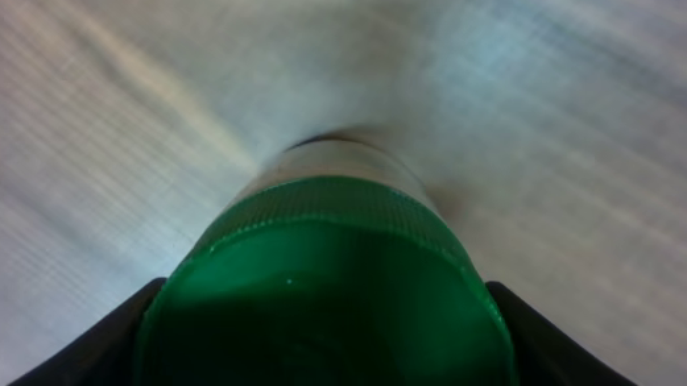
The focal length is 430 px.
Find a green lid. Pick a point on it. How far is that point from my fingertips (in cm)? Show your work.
Where the fingertips would meet: at (336, 304), depth ≈ 9.5 cm
Green lid: at (325, 293), depth ≈ 6.6 cm
Ahead = object depth - fingertip depth = 6.6 - 9.5 = -2.9 cm
Right of the fingertips ≈ -0.2 cm
Down from the fingertips ≈ -1.2 cm
Total distance = √(ahead² + right² + down²) = √((-2.9)² + (-0.2)² + (-1.2)²) = 3.1 cm
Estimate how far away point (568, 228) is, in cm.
14.7
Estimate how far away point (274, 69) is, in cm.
14.9
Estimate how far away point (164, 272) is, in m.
0.17
